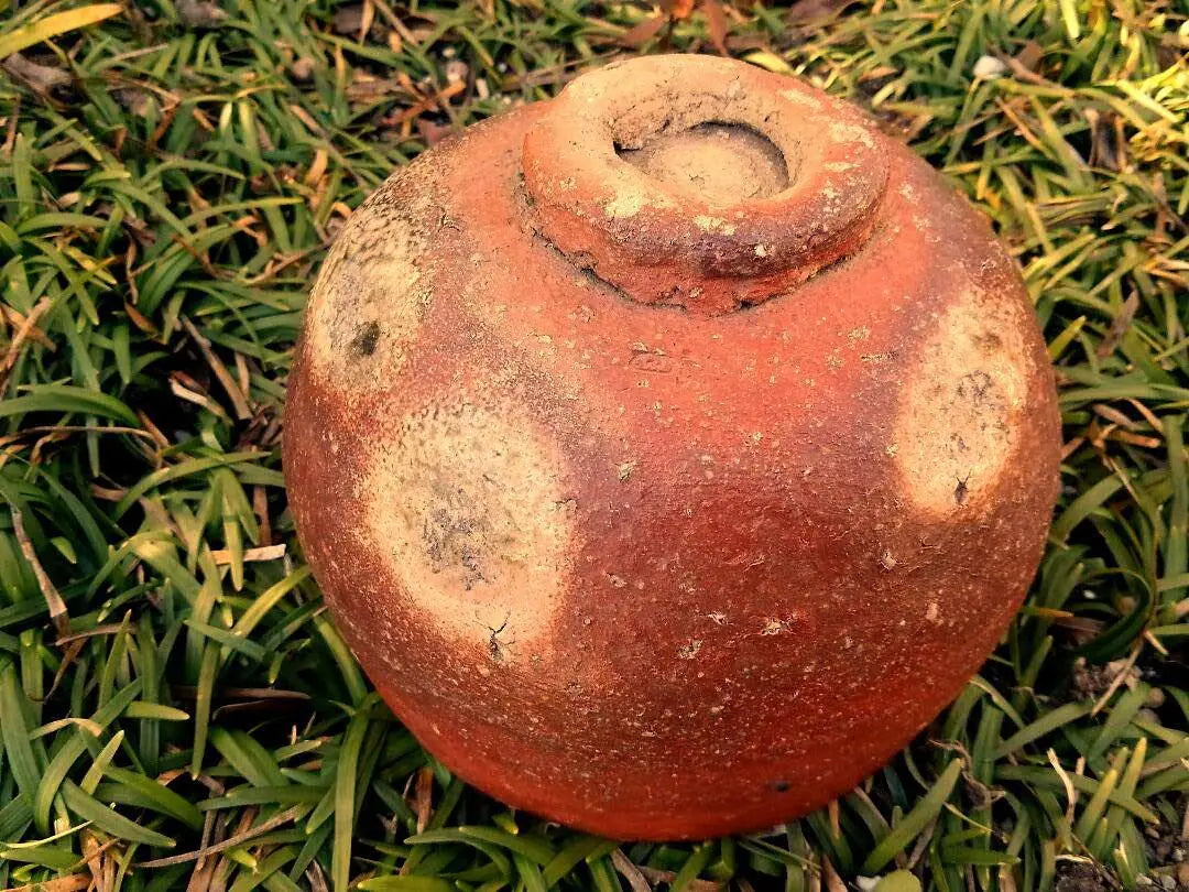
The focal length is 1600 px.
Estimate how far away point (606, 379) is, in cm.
29.2
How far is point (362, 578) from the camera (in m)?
0.32
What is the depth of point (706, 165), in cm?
31.8
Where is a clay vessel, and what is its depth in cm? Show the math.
Location: (671, 448)
Edges: (564, 817), (777, 79)
Apparent size = √((777 − 564)² + (817 − 79)²) = 768 px
True size ≈ 14.5 cm
Distance = focal length × true size / apparent size = 1600 × 14.5 / 768 = 30.2 cm
